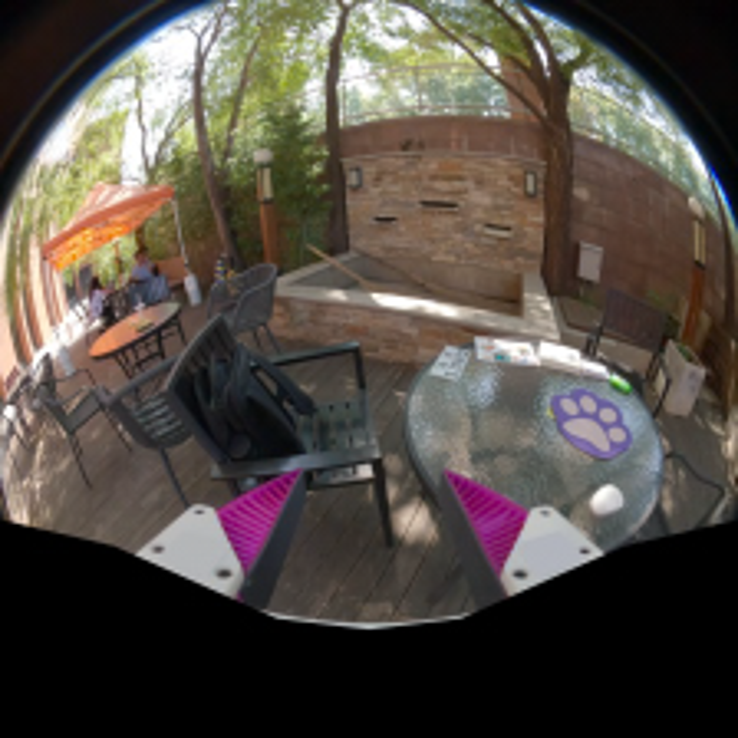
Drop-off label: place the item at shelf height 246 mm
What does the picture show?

A fisheye view of an outdoor wooden patio with tables, dark chairs, an orange canopy, trees and a stone wall feature, with a gripper's two fingers in front.

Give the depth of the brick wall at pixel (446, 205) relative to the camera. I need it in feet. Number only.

9.7

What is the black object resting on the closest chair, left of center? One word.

Backpack

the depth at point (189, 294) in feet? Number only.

12.6

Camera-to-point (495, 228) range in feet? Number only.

9.3

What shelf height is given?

246 mm

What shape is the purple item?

a paw print

